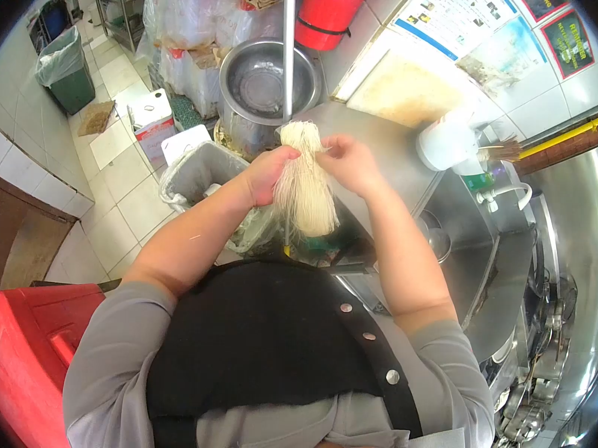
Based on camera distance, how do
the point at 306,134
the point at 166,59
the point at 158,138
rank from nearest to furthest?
the point at 306,134, the point at 166,59, the point at 158,138

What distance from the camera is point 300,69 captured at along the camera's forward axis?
2.001ft

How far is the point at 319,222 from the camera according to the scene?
1.334 feet

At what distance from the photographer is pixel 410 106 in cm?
57.4

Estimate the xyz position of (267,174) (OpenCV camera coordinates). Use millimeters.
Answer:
(-48, -76, 348)

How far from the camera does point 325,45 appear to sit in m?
0.477

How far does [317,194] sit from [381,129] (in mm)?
418

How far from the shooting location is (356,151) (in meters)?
0.343

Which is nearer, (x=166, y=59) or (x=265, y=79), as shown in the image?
(x=265, y=79)

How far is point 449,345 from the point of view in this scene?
0.209 meters

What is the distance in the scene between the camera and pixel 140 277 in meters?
0.235

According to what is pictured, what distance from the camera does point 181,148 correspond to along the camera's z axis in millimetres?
918

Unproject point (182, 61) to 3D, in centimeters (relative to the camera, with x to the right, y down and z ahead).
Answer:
(-51.7, -72.5, 73.2)

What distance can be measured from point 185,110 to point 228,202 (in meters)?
0.996

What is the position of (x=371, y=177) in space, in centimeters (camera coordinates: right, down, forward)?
(10.8, -7.1, 32.8)

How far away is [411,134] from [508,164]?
44.3 cm

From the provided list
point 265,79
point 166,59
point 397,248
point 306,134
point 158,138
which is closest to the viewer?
point 397,248

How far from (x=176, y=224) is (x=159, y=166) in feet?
3.848

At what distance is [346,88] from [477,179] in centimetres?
63.3

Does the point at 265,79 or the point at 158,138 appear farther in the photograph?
the point at 158,138

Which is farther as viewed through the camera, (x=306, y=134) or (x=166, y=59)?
(x=166, y=59)

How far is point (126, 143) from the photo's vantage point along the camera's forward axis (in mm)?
1136

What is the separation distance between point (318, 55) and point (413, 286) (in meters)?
0.793
